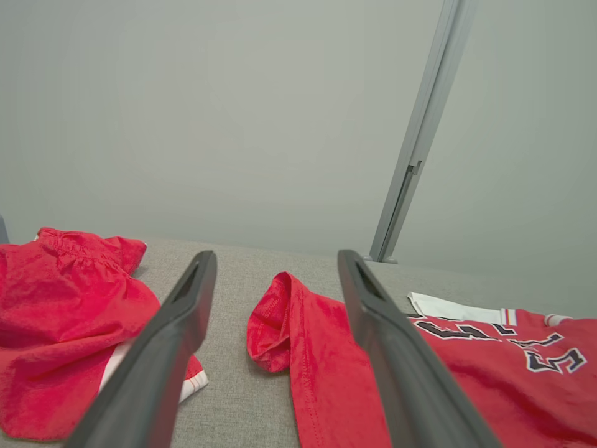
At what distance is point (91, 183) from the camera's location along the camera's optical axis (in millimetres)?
669

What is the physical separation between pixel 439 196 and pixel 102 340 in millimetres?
755

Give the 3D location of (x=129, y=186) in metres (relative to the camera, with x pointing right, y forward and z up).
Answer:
(-0.386, 0.680, 0.086)

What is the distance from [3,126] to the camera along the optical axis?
1.972ft

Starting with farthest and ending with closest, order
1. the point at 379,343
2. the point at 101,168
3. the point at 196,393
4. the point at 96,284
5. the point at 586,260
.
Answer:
1. the point at 586,260
2. the point at 101,168
3. the point at 96,284
4. the point at 196,393
5. the point at 379,343

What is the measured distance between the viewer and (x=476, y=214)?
0.793m

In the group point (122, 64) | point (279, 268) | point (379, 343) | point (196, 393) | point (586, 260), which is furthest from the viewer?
point (586, 260)

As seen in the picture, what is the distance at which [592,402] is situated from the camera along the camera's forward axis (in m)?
0.248

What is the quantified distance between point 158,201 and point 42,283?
51.3 centimetres

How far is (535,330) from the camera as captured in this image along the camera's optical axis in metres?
0.337

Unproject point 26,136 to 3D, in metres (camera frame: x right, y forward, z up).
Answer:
(-0.590, 0.615, 0.190)

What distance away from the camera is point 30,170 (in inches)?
25.42

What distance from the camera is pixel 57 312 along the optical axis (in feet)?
0.719

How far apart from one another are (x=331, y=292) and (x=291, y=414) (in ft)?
0.561

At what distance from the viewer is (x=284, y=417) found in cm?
22.5

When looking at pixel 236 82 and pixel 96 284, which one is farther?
pixel 236 82

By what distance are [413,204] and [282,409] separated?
0.648 meters

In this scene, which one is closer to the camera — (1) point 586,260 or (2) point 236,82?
(2) point 236,82

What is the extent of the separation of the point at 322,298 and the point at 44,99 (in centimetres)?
69.8

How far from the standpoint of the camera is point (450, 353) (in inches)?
10.48

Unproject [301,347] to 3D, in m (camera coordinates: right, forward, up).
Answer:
(0.003, 0.258, -0.103)

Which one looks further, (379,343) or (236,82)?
(236,82)

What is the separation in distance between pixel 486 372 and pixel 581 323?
13.9 cm
